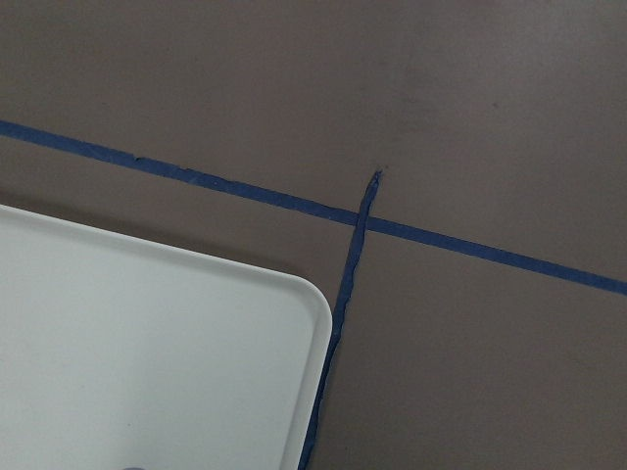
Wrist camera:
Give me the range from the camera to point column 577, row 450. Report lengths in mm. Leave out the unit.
352
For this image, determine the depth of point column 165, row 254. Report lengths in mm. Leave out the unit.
315
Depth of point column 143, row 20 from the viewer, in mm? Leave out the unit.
318
